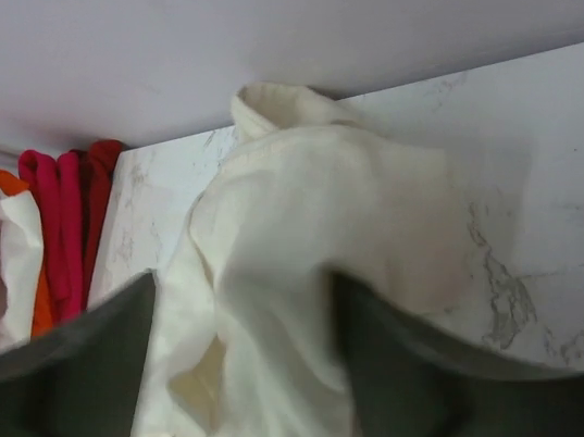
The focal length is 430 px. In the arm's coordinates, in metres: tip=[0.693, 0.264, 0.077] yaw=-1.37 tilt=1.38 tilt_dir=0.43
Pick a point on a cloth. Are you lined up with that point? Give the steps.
Cloth: pixel (246, 401)
Where the gripper would land if it went straight down: (244, 283)
Gap right in the picture ≈ -0.010 m
Gap up in the picture ≈ -0.038 m
Picture right, in the arm's axes = (cos(yaw), sin(yaw)) = (cos(-1.37), sin(-1.37)) = (0.199, -0.980)
Picture up, in the arm's axes = (-sin(yaw), cos(yaw)) = (0.980, 0.199)
Move = gap right * picture right + gap up * picture up = -0.010 * (0.199, -0.980) + (-0.038) * (0.980, 0.199) = (-0.039, 0.002) m
Goal = tip + move = (0.693, 0.264) + (-0.039, 0.002) = (0.654, 0.266) m
Distance to move = sqrt((-0.039)^2 + 0.002^2) = 0.039 m
Lined up (within 0.02 m)? 0.039 >= 0.02, so no
